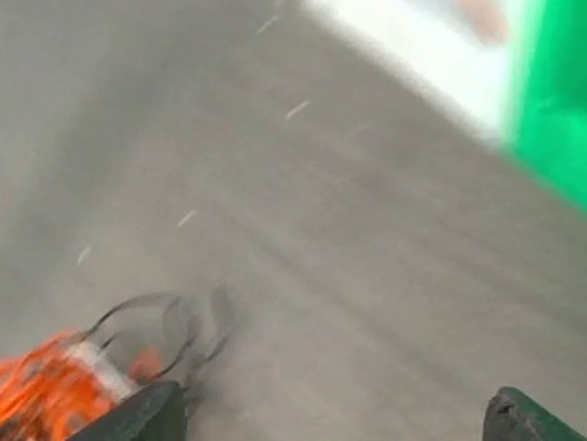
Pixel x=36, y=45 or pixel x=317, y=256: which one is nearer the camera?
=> I'd say pixel x=317, y=256.
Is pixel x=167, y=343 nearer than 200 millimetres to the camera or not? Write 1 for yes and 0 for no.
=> 0
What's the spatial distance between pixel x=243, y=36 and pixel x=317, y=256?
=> The distance is about 132 millimetres.
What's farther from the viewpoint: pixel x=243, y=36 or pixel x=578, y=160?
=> I'd go with pixel x=243, y=36.
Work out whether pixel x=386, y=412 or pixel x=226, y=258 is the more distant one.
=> That's pixel x=226, y=258.
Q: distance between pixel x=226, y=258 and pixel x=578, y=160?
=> Best guess: 173 millimetres.
